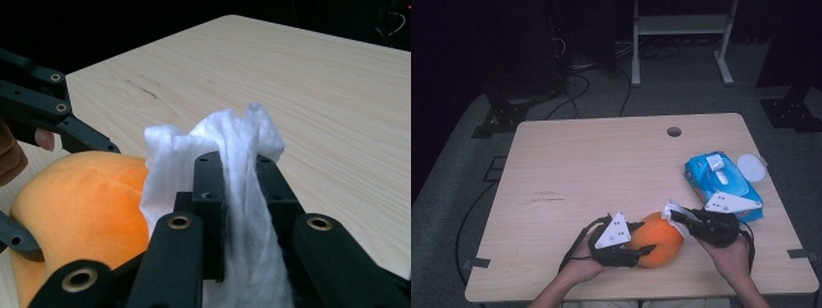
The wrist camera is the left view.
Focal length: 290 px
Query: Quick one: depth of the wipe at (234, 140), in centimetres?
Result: 10.7 centimetres
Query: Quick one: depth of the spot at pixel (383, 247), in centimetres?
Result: 21.0 centimetres
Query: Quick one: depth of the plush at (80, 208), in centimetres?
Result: 11.2 centimetres
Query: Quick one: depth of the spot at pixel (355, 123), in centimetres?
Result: 32.3 centimetres
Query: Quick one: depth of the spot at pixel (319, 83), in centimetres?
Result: 39.6 centimetres
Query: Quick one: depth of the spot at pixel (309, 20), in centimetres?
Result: 150.7 centimetres
